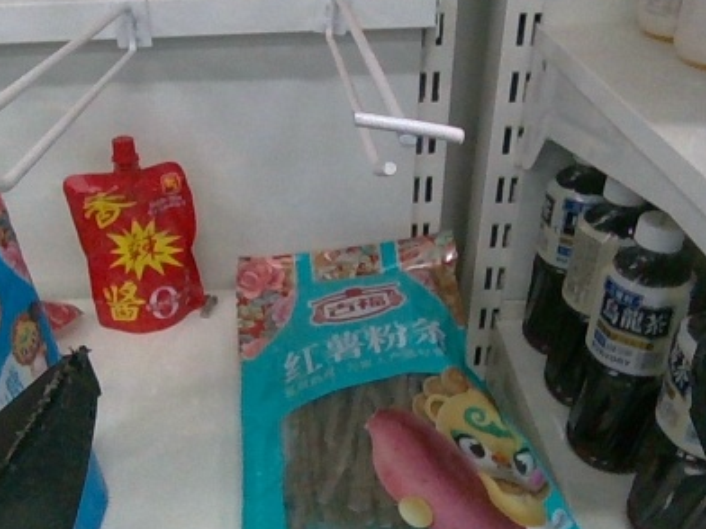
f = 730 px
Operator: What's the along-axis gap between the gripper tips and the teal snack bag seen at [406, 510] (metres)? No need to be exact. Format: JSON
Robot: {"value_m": 0.20}
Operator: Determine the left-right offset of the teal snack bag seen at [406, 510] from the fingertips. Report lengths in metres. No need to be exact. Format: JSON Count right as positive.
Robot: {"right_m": 0.04}
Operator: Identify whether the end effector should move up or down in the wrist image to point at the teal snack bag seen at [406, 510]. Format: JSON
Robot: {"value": "down"}
